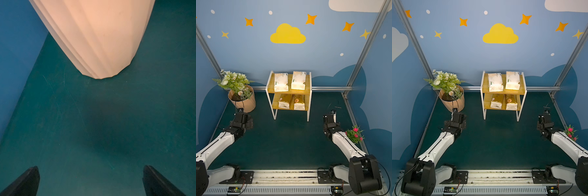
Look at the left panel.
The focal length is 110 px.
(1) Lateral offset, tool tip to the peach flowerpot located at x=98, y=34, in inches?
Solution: 0.3 in right
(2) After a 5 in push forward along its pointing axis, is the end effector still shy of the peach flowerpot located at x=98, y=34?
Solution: no
